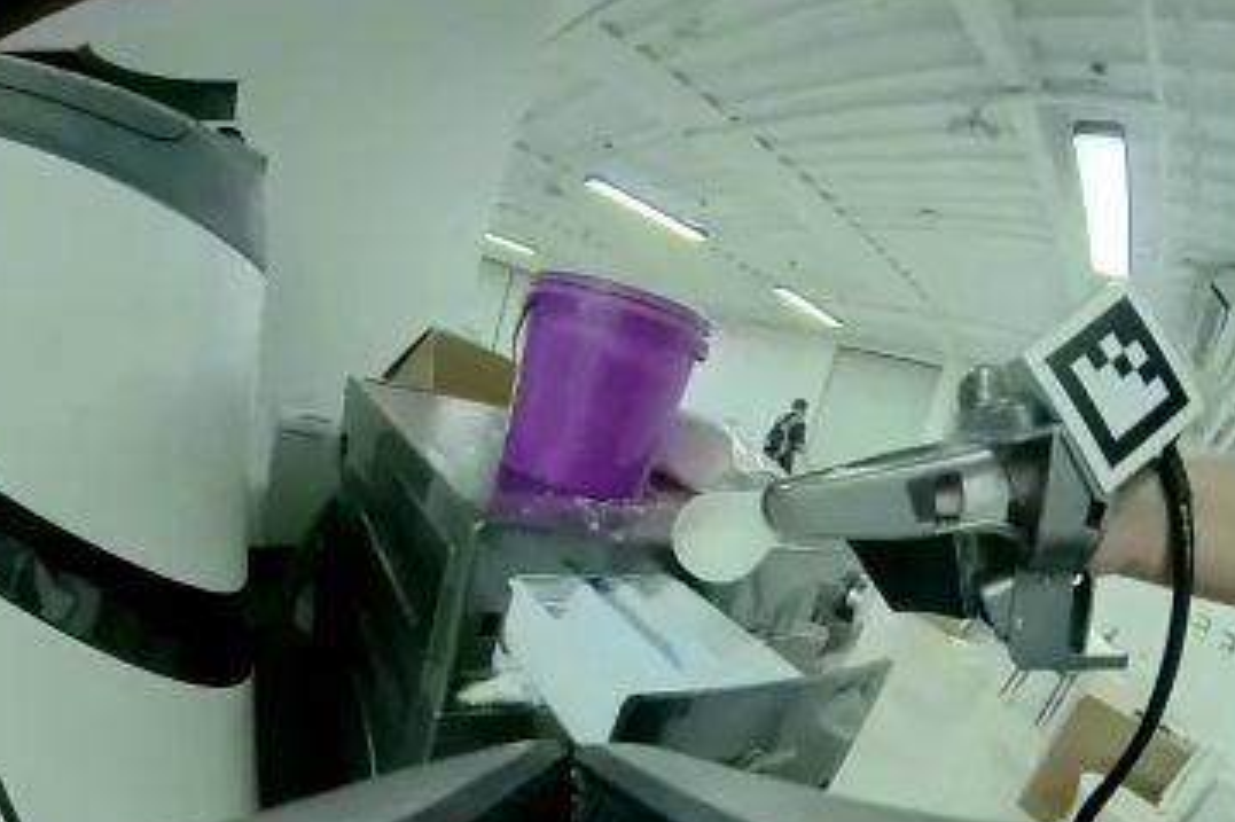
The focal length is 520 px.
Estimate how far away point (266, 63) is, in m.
1.03
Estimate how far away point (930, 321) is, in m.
4.05
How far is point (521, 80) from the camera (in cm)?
149.5
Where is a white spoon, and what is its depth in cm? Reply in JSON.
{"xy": [720, 534], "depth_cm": 25.4}
